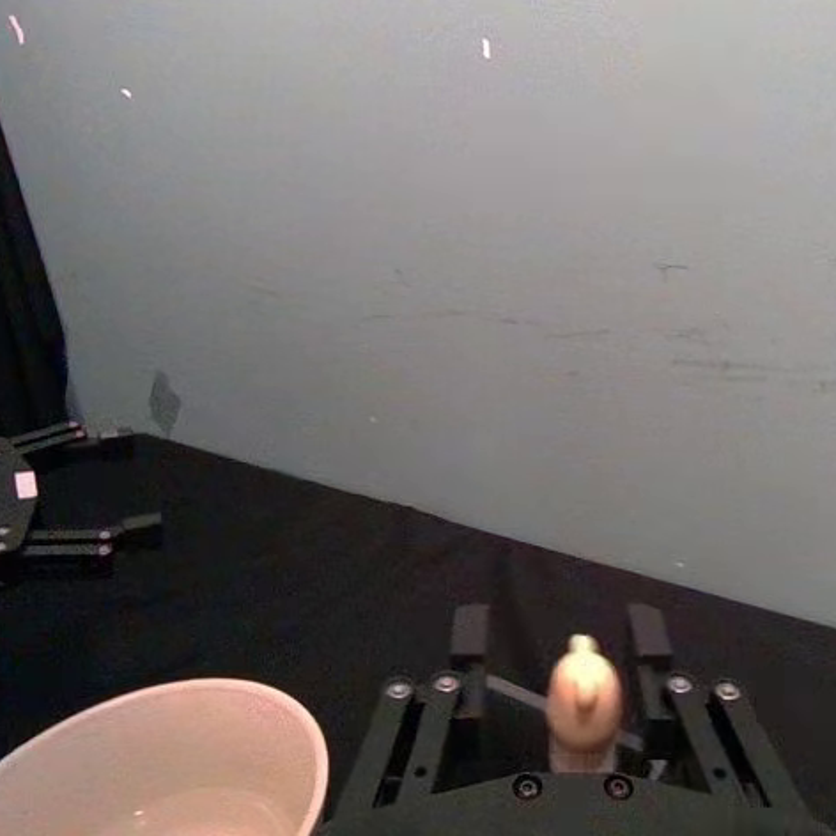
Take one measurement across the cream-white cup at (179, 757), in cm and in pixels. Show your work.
Actual size: about 12.2 cm
Endpoints: (6, 757), (326, 757)
Size in the image = 326 - 6 = 320 px
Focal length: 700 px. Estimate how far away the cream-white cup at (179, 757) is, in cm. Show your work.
Distance = focal length * actual size / size in the image = 700 * 12.2 / 320 = 26.7 cm
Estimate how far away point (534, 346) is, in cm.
50.2
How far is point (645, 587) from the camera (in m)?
0.476
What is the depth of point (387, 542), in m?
0.551
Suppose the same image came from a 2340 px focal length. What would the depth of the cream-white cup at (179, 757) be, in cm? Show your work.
Distance = focal length * actual size / size in the image = 2340 * 12.2 / 320 = 89.2 cm
